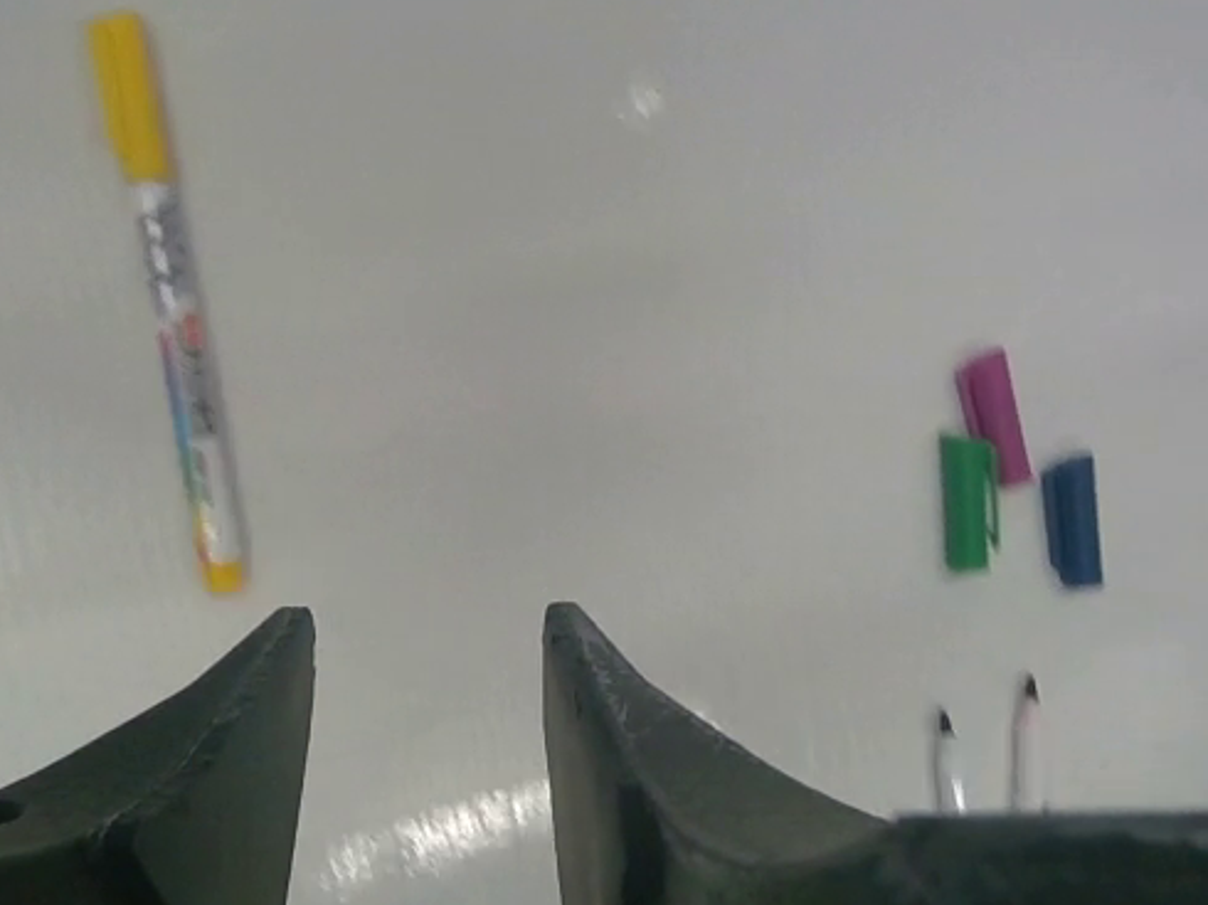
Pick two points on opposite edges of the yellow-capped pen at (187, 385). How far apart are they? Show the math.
Actual span ≈ 14.0 cm
Edge pixels: (114, 16), (229, 592)
Span in the image = √((229 - 114)² + (592 - 16)²) = 587 px
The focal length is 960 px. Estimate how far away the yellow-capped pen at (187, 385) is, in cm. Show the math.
Depth = focal length · actual span / span in the image = 960 · 14.0 / 587 = 22.9 cm
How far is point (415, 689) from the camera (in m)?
0.25
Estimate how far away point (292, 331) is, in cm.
24.1
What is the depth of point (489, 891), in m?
0.25
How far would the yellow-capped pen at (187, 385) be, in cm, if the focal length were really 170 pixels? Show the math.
Depth = focal length · actual span / span in the image = 170 · 14.0 / 587 = 4.1 cm
